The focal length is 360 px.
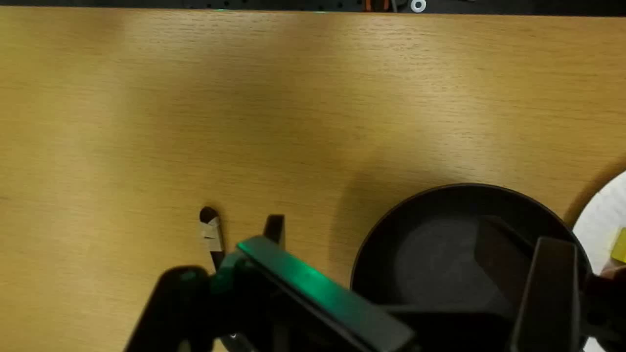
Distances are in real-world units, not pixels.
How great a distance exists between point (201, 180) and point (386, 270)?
0.197m

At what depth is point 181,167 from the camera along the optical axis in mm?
359

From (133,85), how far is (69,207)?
0.485 ft

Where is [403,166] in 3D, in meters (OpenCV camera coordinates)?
(0.081, -0.011, 0.327)

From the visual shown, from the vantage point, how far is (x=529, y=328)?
76 mm

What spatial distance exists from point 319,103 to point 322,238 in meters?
0.127

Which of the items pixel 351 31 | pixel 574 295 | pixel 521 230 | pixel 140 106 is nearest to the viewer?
pixel 574 295

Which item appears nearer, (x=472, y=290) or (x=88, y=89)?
(x=472, y=290)

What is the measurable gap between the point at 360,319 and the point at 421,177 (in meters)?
0.262

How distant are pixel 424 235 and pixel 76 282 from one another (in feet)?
1.200

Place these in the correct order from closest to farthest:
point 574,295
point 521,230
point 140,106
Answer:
point 574,295, point 521,230, point 140,106

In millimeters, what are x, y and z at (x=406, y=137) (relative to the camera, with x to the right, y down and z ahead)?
(82, -37, 324)

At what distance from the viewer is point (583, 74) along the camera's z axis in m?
0.298

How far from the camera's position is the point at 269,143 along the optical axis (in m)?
0.344

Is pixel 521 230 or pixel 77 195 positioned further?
pixel 77 195

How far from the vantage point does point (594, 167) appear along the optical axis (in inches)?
11.89

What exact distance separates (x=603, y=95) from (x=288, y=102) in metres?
0.266

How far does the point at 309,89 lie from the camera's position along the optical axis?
0.335 m

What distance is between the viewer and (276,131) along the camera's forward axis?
1.123ft

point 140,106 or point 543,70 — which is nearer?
point 543,70

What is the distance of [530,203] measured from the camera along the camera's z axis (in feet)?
0.813

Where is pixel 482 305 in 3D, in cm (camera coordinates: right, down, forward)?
(14.9, 11.4, 32.0)

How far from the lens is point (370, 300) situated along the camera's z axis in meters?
0.302
